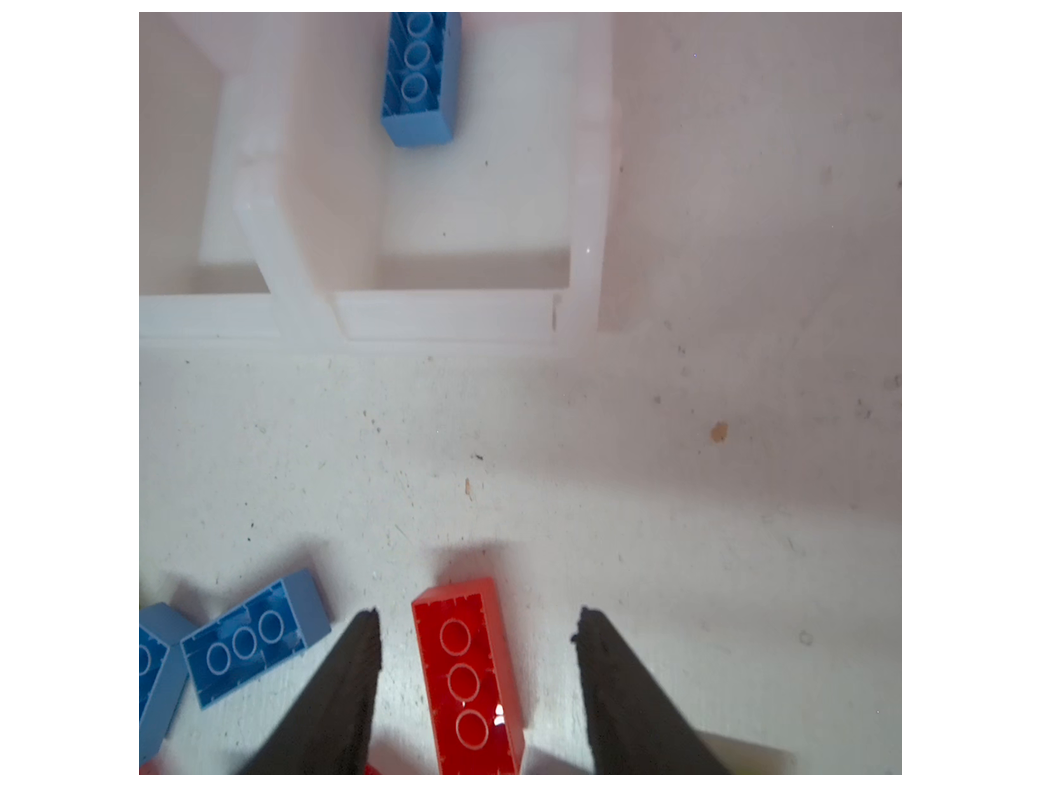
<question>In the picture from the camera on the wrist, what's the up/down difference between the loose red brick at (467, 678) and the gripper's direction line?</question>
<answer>Down 8.8 cm.</answer>
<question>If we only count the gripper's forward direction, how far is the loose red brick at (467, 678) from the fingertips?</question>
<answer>4.4 cm.</answer>
